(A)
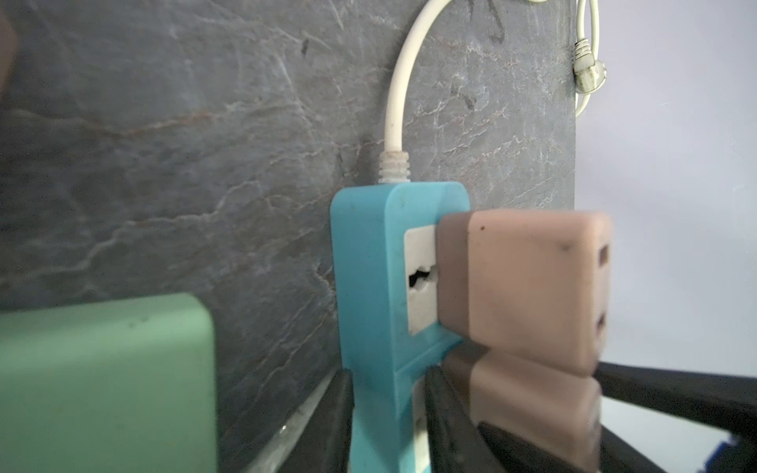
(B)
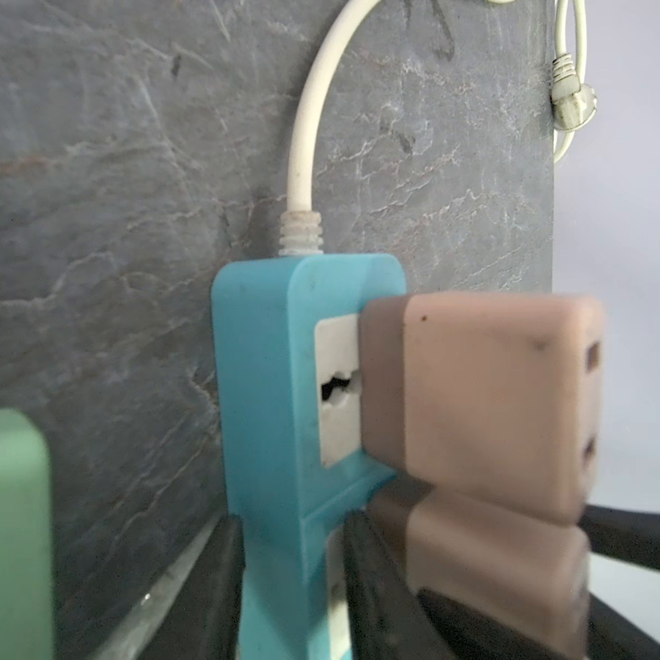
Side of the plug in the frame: right.
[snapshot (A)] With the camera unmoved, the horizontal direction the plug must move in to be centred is left.
